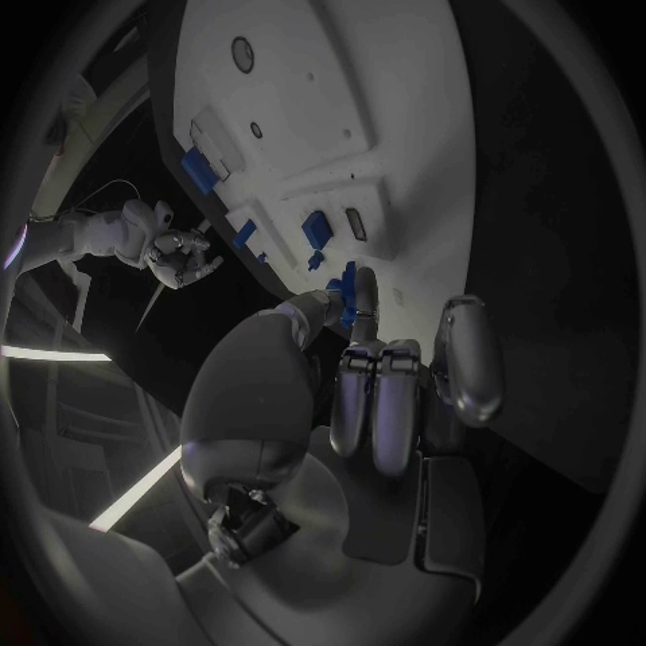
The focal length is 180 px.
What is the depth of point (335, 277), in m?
0.23
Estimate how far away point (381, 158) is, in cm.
8.2
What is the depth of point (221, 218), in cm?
41.1
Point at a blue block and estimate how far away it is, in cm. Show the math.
Position in the image: (316, 229)
Opposite edges: (306, 236), (329, 225)
Apparent span = sqrt((329 - 306)^2 + (236 - 225)^2) = 25 px
Physical span ≈ 2.1 cm
Depth = focal length * physical span / apparent span = 180 * 2.1 / 25 = 15.1 cm
